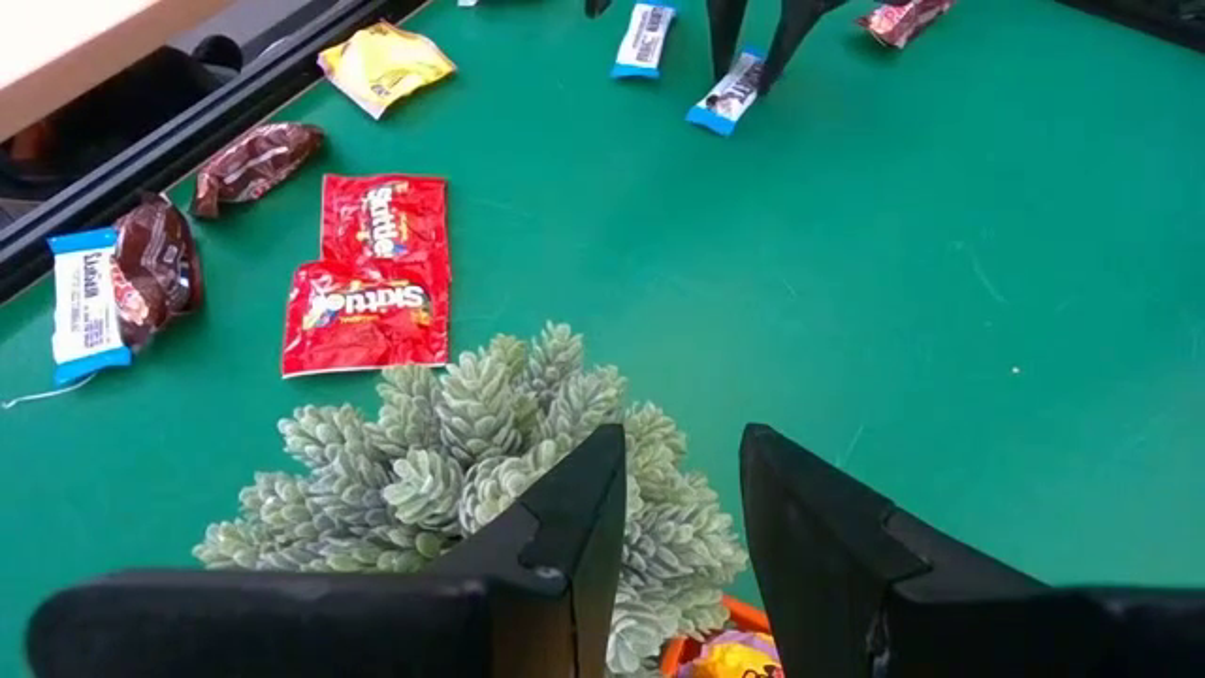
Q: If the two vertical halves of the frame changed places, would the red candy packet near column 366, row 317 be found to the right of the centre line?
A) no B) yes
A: B)
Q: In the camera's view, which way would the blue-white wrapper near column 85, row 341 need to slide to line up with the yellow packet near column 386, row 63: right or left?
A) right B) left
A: A)
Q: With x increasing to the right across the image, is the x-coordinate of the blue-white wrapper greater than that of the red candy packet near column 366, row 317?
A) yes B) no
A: B)
